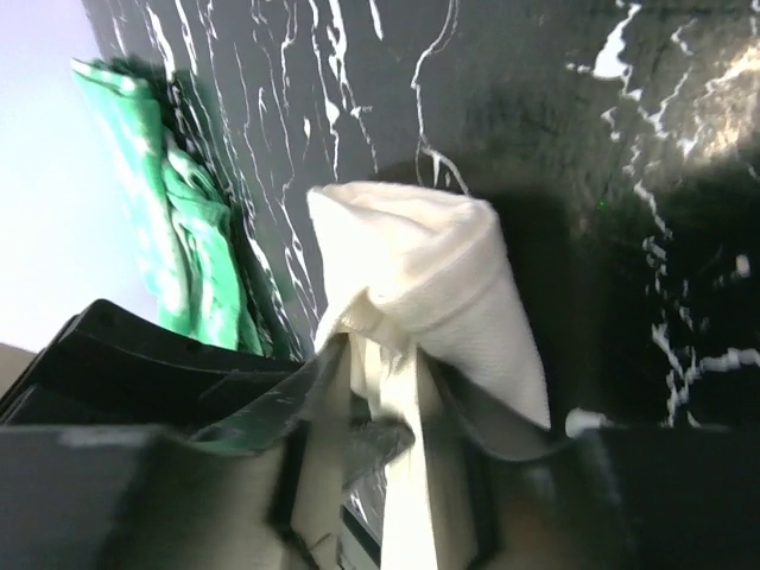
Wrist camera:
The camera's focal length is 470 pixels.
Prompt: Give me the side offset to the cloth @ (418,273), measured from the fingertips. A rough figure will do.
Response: right by 1 centimeter

